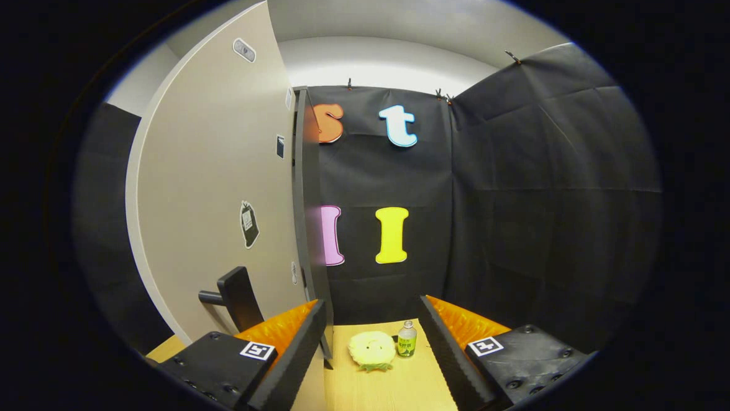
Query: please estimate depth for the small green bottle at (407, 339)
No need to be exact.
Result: approximately 483 mm
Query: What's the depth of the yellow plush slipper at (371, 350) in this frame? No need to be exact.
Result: approximately 489 mm
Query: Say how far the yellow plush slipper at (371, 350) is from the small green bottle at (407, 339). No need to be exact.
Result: approximately 123 mm
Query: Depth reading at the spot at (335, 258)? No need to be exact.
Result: approximately 928 mm
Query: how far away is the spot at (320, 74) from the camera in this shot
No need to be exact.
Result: approximately 932 mm
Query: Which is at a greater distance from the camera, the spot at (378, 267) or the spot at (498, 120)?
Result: the spot at (378, 267)
